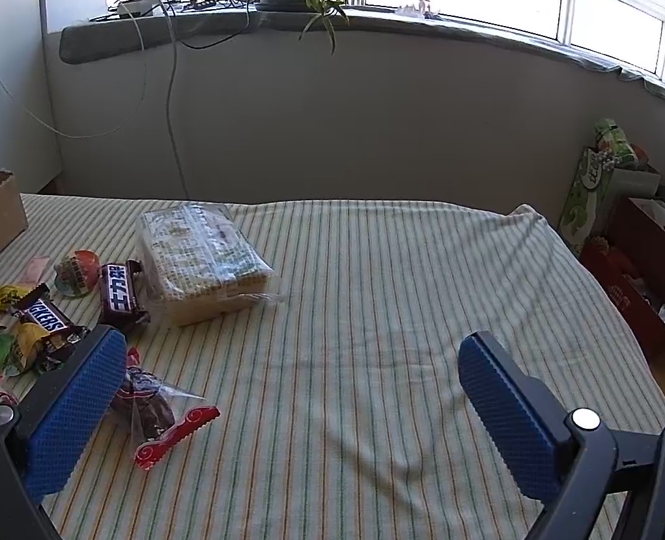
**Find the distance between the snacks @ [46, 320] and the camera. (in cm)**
Relative to the camera, the snacks @ [46, 320] sits at a depth of 23.2 cm.

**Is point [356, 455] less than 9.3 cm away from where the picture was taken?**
Nope.

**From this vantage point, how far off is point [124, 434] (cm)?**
Along the camera's viewing axis, point [124, 434] is 19.7 cm out.

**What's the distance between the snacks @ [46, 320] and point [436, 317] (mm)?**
The 3D distance between the snacks @ [46, 320] and point [436, 317] comes to 289 mm.

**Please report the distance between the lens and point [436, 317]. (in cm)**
Point [436, 317] sits 30.0 cm from the camera.

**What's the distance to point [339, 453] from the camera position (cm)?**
The camera sees point [339, 453] at a depth of 20.5 cm.

